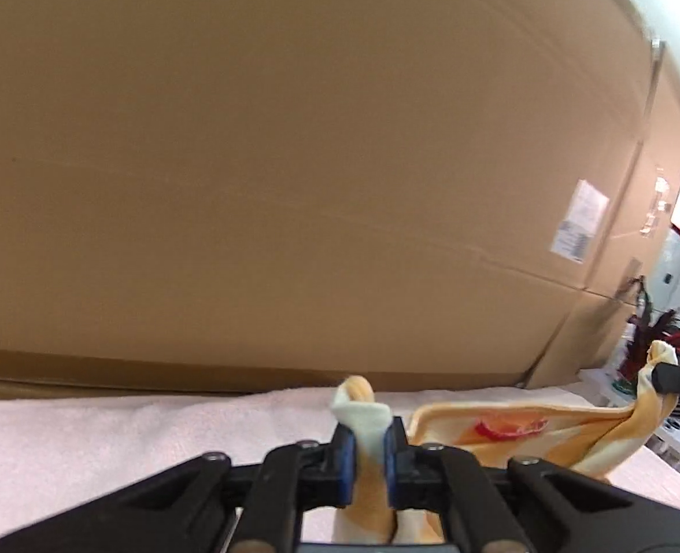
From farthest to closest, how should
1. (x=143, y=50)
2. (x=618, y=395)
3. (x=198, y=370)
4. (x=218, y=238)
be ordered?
(x=618, y=395)
(x=198, y=370)
(x=218, y=238)
(x=143, y=50)

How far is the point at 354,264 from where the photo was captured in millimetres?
342

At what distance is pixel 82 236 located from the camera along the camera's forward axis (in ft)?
0.80

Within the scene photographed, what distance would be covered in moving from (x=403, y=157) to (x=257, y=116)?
4.58 inches

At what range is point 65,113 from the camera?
0.677 ft

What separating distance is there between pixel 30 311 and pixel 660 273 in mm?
1043

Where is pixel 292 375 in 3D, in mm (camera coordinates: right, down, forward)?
(-42, 86, 371)

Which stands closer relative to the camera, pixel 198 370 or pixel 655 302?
pixel 198 370

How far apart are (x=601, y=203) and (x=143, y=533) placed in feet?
1.78

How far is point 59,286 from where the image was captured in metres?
0.25

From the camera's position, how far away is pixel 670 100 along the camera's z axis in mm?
467

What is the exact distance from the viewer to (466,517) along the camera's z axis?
6.7 centimetres

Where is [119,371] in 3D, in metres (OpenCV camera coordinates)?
(-0.170, 0.068, 0.295)

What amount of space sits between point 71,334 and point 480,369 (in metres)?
0.43

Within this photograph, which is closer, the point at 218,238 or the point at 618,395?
the point at 218,238

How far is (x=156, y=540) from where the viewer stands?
0.193 feet

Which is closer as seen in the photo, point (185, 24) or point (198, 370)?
point (185, 24)

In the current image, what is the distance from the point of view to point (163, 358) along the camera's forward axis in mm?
308

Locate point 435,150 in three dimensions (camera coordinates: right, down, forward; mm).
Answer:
(74, -101, 326)

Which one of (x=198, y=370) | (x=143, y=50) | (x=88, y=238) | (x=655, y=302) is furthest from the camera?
(x=655, y=302)

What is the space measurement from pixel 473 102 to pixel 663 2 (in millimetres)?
483

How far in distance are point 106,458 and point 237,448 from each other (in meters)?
0.09

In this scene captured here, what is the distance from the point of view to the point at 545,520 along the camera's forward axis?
0.07 metres
